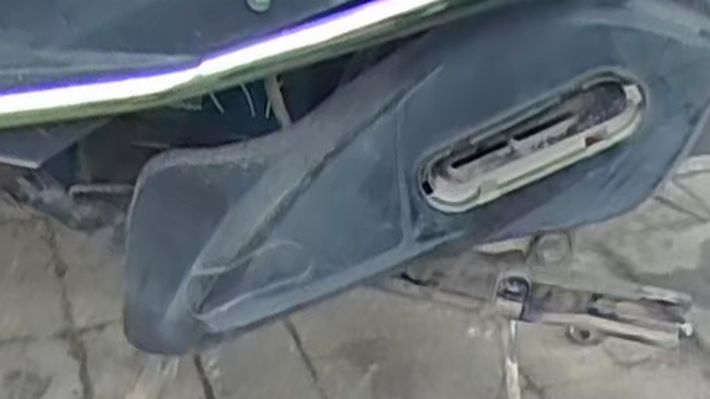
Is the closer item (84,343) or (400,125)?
(400,125)

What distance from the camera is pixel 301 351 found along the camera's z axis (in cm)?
89.3

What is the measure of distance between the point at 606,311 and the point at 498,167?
183 mm

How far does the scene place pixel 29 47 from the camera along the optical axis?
0.517m

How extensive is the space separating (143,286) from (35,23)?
0.190 metres

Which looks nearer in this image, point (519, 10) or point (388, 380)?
point (519, 10)

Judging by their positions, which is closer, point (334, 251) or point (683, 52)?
point (683, 52)

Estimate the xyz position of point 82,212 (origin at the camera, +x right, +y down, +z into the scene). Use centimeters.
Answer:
(-19.7, 0.9, 66.5)

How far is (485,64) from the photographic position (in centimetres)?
48.2

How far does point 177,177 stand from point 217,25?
125 mm

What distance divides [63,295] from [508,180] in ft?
1.929

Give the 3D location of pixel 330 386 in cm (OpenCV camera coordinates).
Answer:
(-2.4, 17.8, 87.8)

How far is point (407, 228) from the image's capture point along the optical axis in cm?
53.4

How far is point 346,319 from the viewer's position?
93.1 cm

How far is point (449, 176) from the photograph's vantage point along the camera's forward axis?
52.4cm

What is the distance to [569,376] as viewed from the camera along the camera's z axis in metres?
0.933

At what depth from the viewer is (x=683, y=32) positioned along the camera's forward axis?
466 mm

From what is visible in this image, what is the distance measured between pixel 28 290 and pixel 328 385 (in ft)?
1.066

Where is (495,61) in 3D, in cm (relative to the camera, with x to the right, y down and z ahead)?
(7.4, -7.3, 48.3)

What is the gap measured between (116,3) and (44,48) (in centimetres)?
5.5

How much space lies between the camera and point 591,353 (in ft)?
3.065

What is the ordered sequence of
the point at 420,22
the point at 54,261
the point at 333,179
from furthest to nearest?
the point at 54,261
the point at 333,179
the point at 420,22

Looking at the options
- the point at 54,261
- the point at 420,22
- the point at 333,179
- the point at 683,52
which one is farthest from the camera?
the point at 54,261
